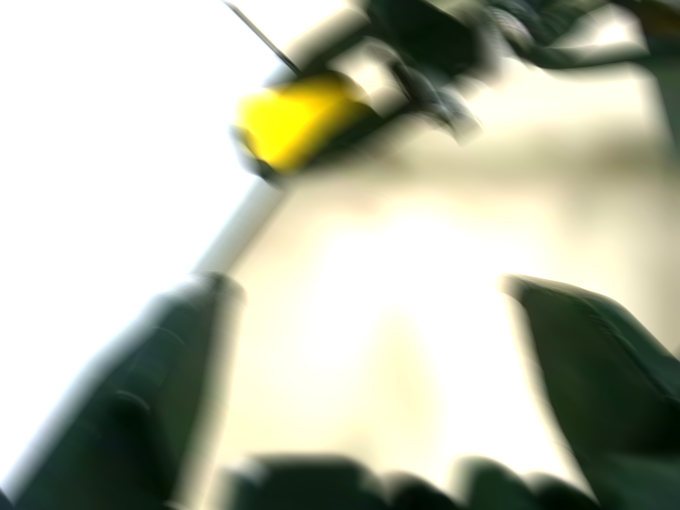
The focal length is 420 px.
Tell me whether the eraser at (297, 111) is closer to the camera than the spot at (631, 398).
No
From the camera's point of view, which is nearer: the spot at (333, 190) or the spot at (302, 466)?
spot at (302, 466)
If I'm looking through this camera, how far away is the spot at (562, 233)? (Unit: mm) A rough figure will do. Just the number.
213
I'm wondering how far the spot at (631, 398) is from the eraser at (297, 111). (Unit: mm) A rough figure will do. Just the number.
179
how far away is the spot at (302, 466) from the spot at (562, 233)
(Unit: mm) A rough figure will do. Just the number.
204
